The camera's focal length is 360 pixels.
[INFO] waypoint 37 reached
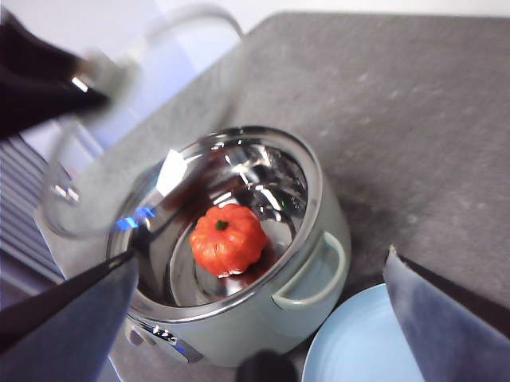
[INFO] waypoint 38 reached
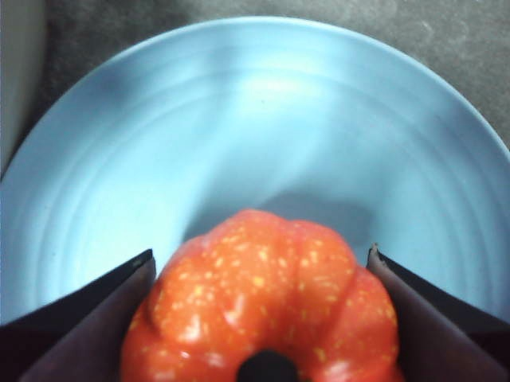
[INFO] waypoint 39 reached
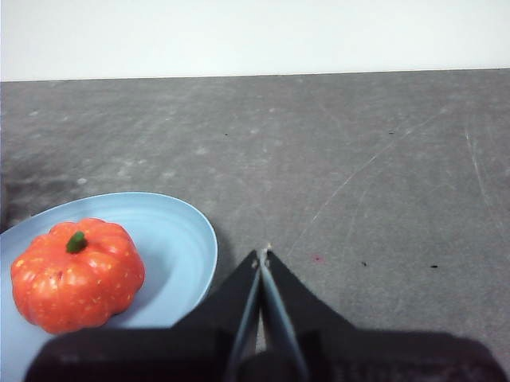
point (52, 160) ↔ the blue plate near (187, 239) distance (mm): 274
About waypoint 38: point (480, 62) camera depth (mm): 149
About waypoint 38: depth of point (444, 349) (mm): 86
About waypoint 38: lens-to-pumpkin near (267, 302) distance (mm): 84
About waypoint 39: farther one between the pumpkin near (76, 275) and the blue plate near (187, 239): blue plate
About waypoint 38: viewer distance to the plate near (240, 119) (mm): 151
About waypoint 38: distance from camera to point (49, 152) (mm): 136
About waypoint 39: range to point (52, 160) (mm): 473
